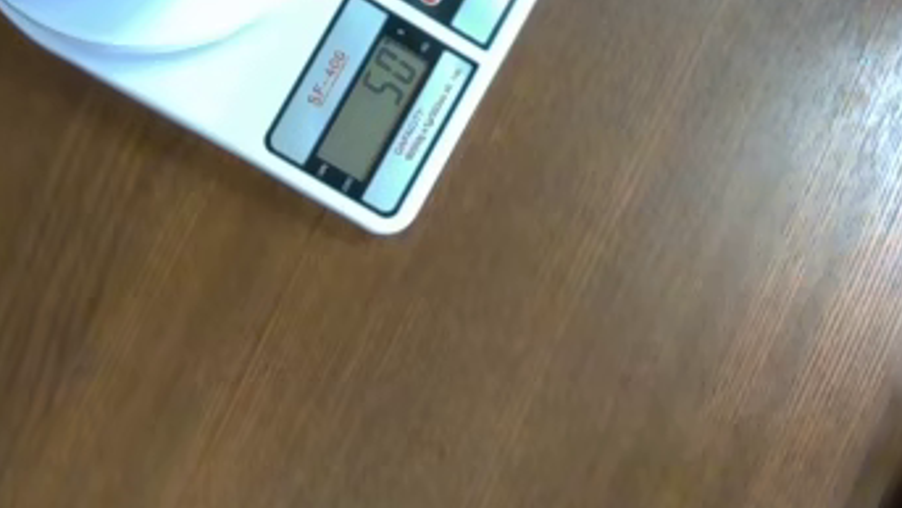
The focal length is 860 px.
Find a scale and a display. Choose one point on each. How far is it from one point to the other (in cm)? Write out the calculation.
Scale: at (316, 40), depth ≈ 31.4 cm
Display: at (393, 77), depth ≈ 31.8 cm
Gap across the image ≈ 3.1 cm
Depth gap = 31.8 − 31.4 = 0.4 cm
Straight-line distance = √(gap across the image² + depth gap²) = √(3.1² + 0.4²) = 3.1 cm
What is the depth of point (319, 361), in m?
0.330
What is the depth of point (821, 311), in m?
0.336
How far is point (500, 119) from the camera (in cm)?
33.7
